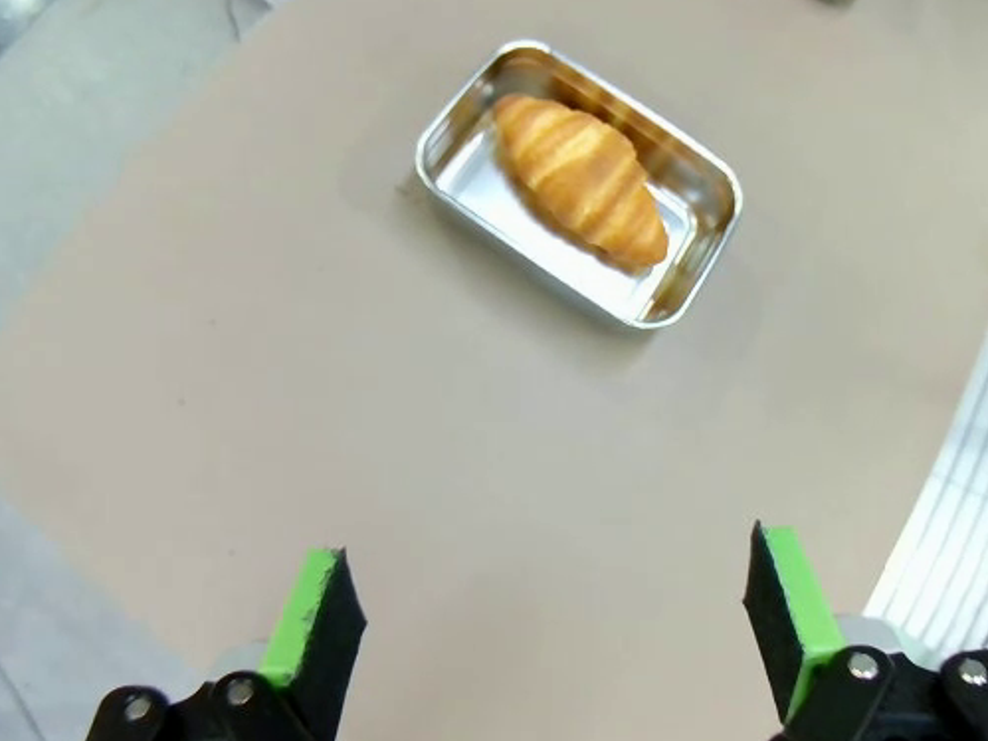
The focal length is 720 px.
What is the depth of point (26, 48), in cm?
133.3
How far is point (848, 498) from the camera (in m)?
0.470
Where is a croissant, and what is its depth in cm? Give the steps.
Position in the image: (579, 167)
Edge pixels: (495, 108), (666, 239)
Apparent size = sqrt((666 - 495)^2 + (239 - 108)^2) = 215 px
Physical size ≈ 14.0 cm
Depth = focal length * physical size / apparent size = 720 * 14.0 / 215 = 46.9 cm
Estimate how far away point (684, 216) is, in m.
0.483
